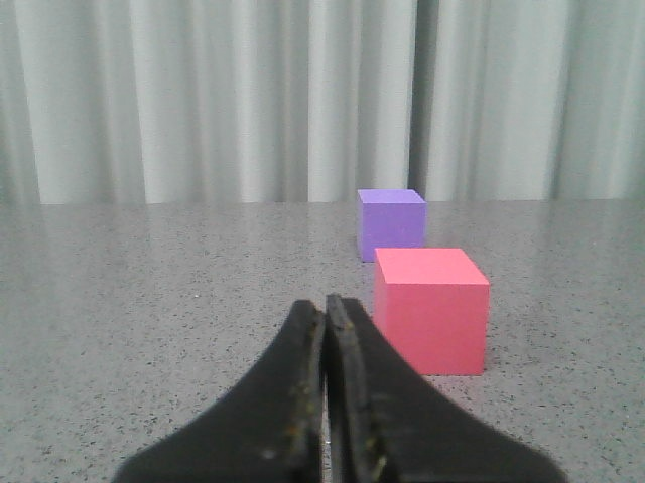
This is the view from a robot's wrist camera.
Question: How much farther into the scene does the surface at column 255, row 26 lie than the surface at column 534, row 420 (centimetres)? Format: JSON
Answer: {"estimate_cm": 38.9}

Question: At what distance from the camera does the surface at column 604, row 332 appear (centimetres)? Format: JSON
Answer: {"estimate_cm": 35.5}

Question: Can you tell how far the surface at column 515, row 321 is from the camera (centimetres)? Format: JSON
Answer: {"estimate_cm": 36.9}

Question: Range to the surface at column 391, row 105 (centimetres)? Format: JSON
Answer: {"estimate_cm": 69.9}

Question: camera to the surface at column 217, row 340 longer than camera to the surface at column 109, row 197? Format: JSON
Answer: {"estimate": false}

Question: Estimate the distance that separates the surface at column 604, row 332 and the surface at column 534, row 420. Give it in centimetres. Format: JSON
Answer: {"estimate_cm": 12.9}

Question: Q: distance between the surface at column 515, row 321 and the surface at column 109, row 197 (centimetres)? Format: JSON
Answer: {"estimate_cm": 59.4}

